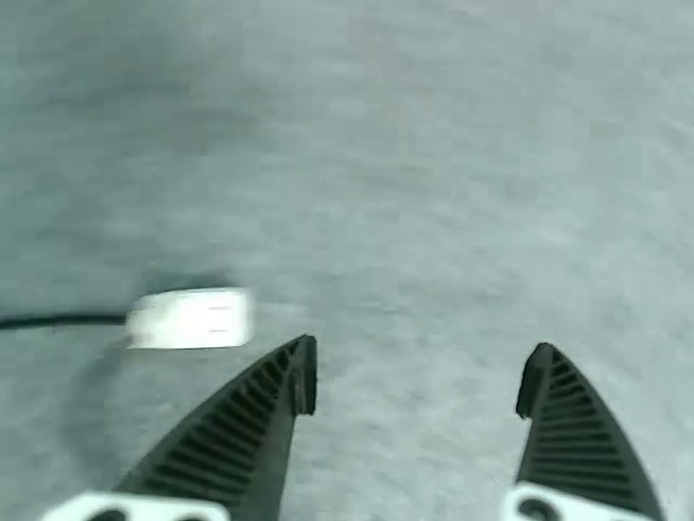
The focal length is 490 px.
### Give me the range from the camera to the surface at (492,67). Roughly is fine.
27 centimeters

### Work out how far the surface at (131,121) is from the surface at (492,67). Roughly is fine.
20 centimeters

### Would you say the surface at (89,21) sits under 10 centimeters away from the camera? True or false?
False

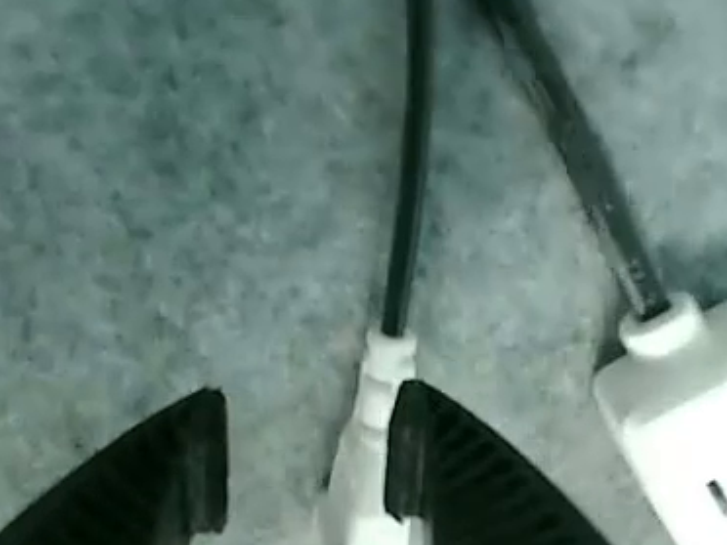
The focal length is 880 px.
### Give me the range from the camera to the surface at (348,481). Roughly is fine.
14 centimeters

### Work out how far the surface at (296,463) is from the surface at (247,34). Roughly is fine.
7 centimeters

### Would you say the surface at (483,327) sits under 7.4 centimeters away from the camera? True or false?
False

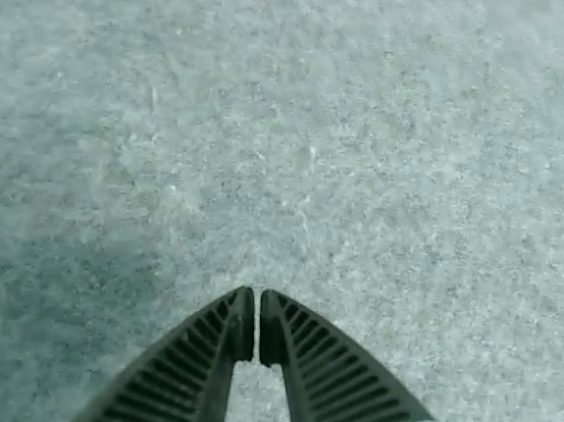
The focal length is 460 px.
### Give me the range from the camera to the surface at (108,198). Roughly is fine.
22 centimeters

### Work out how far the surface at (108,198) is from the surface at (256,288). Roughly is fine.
8 centimeters

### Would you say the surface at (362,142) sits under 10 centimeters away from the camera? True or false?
False

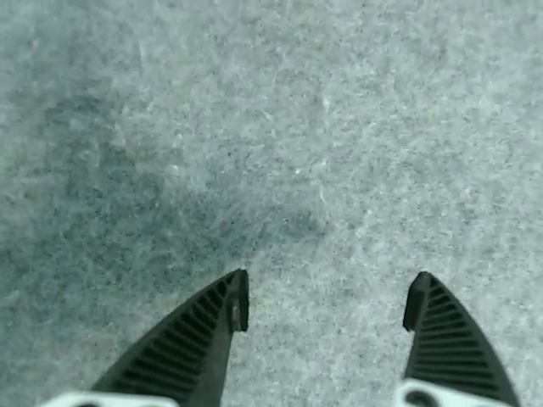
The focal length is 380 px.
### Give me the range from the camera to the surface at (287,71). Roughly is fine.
18 centimeters

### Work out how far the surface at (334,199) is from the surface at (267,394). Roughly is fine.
9 centimeters

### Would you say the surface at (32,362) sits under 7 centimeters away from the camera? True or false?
False

